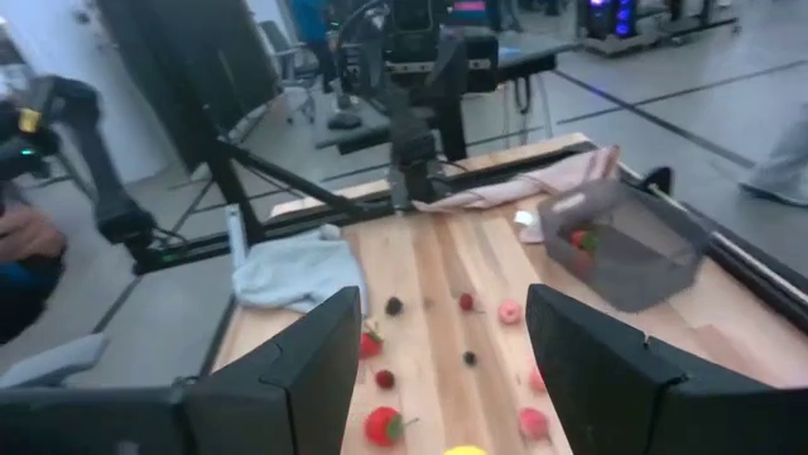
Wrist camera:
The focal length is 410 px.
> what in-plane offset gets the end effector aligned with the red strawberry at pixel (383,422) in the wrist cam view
3.5 cm left / 28.1 cm down.
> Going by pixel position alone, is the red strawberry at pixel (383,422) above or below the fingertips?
Below.
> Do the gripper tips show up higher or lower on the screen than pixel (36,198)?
Lower.
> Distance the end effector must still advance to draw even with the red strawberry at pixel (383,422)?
About 23.4 cm.
